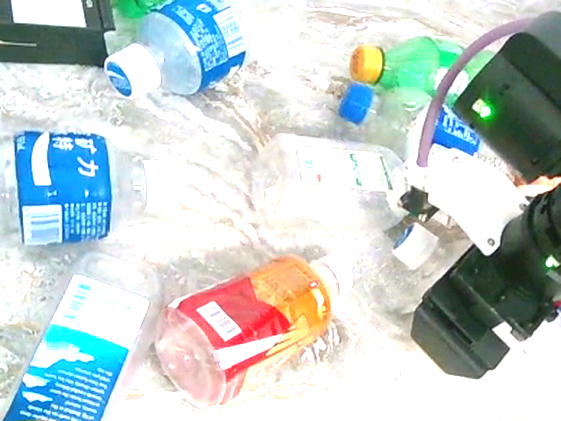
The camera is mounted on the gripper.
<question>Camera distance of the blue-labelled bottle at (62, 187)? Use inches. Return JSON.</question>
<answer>{"value_in": 12.4}</answer>
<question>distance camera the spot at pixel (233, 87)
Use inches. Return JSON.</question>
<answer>{"value_in": 18.1}</answer>
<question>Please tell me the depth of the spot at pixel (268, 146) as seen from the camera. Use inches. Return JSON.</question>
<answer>{"value_in": 15.4}</answer>
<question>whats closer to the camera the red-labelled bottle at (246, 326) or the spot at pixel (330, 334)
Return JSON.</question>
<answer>{"value": "red-labelled bottle at (246, 326)"}</answer>
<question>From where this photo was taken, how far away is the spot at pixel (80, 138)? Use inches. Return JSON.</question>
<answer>{"value_in": 13.1}</answer>
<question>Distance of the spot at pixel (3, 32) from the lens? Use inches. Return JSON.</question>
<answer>{"value_in": 14.7}</answer>
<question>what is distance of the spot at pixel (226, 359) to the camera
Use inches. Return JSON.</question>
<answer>{"value_in": 11.7}</answer>
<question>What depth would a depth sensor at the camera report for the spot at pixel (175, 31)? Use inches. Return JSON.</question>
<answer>{"value_in": 15.2}</answer>
